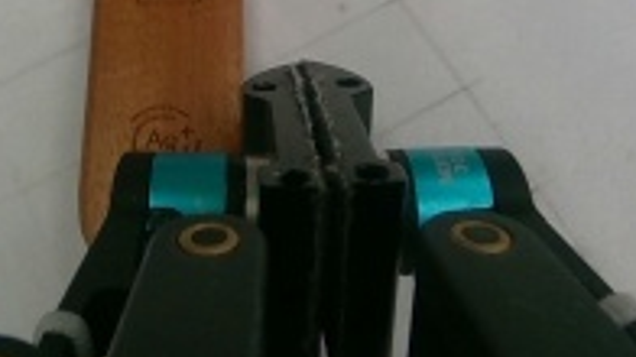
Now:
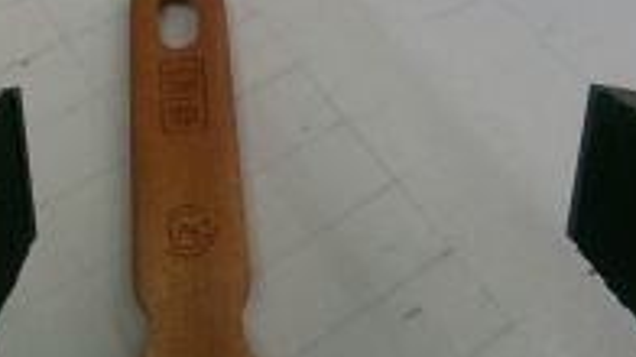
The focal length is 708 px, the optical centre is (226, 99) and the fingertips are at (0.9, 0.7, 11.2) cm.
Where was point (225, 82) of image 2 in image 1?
out of view
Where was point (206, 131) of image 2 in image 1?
[197, 3]
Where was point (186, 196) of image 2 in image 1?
[162, 93]
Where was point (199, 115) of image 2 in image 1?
out of view
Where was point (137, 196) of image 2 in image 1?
[95, 90]
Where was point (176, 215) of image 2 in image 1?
[146, 120]
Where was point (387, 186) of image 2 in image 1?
[452, 94]
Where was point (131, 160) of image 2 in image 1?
[92, 39]
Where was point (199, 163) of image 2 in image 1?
[185, 48]
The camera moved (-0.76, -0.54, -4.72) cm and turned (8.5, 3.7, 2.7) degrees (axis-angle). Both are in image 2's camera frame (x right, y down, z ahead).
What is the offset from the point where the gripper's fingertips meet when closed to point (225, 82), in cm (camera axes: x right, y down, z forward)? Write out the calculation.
Match in image 1: out of view, so can't triangulate
Depth ≈ 16.9 cm
Right of the camera = (x − centre x) × depth ÷ focal length = (225 − 226) × 16.9 ÷ 708 = 0.0 cm
Down from the camera = (y − centre y) × depth ÷ focal length = (82 − 99) × 16.9 ÷ 708 = -0.4 cm
Offset = (right, down, depth) − fingertips = (0.0, -0.4, 16.9) − (0.9, 0.7, 11.2) = (-0.9, -1.1, 5.7) cm
Is that point where the fingertips would close? no
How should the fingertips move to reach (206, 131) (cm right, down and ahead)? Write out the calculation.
Match in image 1: (197, 3)
Lens distortion: small
With the camera's turn undone = (197, 3) rotated by (-8.5, -3.7, -2.7) degrees = (149, 111)
Shift in x = 149 − 206 = -57 px
Pixels from centre = 149 − 226 = -77 px
Depth = (focal length × move right − pixels from centre × move ahead) ÷ shift = (708 × (-0.76) − (-77) × (-4.72)) ÷ (-57) = (-538.08 − 363.44) ÷ (-57) = -901.52 ÷ (-57) = 15.8 cm
Right of the camera = (x − centre x) × depth ÷ focal length = (206 − 226) × 15.8 ÷ 708 = -0.4 cm
Down from the camera = (y − centre y) × depth ÷ focal length = (131 − 99) × 15.8 ÷ 708 = 0.7 cm
Offset = (right, down, depth) − fingertips = (-0.4, 0.7, 15.8) − (0.9, 0.7, 11.2) = (-1.3, 0.0, 4.6) cm
Is that point where the fingertips would close? no
